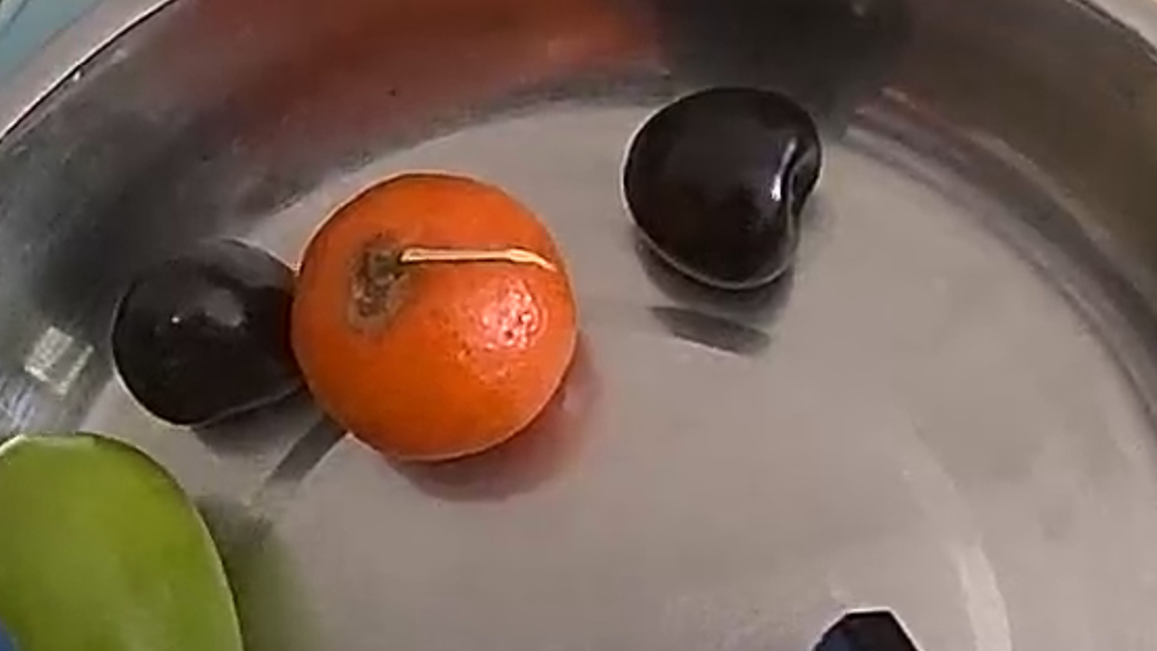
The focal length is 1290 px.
1. Measure the width of the dark plum seen at (720,174) from the image. (in inches) Format: JSON
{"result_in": 1.0}
2. How far off is the dark plum seen at (720,174) from whoever took this picture in inches? Format: JSON
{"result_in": 6.4}
3. Find the distance between the green fruit seen at (93,562) and the camera. (in inches) Format: JSON
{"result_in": 6.0}
